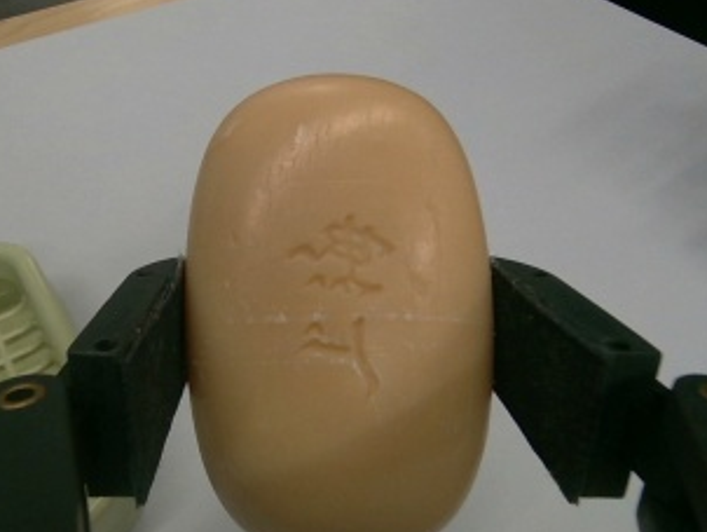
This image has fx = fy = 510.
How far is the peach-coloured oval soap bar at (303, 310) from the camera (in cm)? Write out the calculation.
True size ≈ 5.2 cm
Edges: (188, 310), (490, 310)
Size in pixels = 490 - 188 = 302 px
Depth = focal length · true size / size in pixels = 510 · 5.2 / 302 = 8.8 cm
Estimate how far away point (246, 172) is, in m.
0.085
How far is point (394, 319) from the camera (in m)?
0.081
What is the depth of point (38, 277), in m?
0.197
